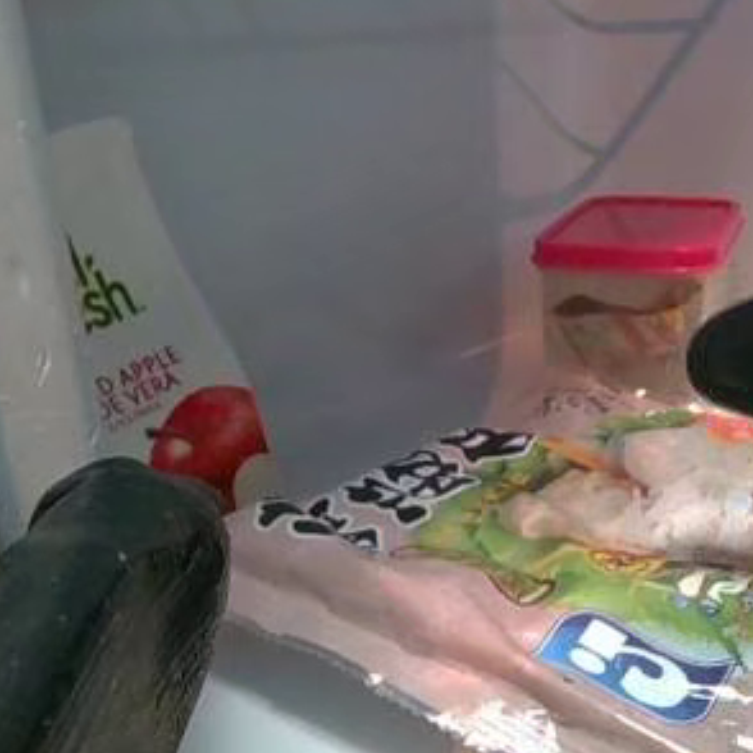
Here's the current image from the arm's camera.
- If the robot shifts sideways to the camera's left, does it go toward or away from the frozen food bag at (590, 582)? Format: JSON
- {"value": "away from"}
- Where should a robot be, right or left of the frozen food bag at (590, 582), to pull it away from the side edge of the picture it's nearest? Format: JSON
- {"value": "left"}
